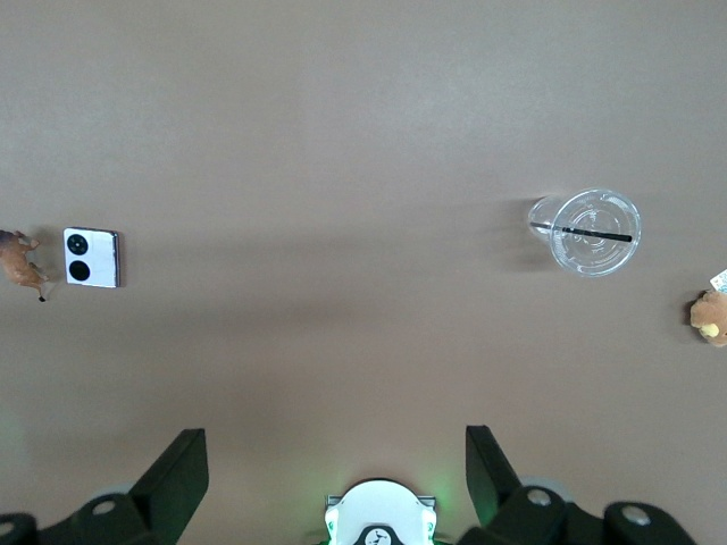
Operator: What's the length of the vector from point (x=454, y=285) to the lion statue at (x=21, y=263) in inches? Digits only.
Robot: 25.2
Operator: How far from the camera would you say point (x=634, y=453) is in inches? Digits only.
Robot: 27.5
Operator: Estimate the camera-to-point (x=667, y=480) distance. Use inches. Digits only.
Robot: 27.8
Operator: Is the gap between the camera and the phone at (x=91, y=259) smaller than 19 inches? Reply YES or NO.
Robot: NO.
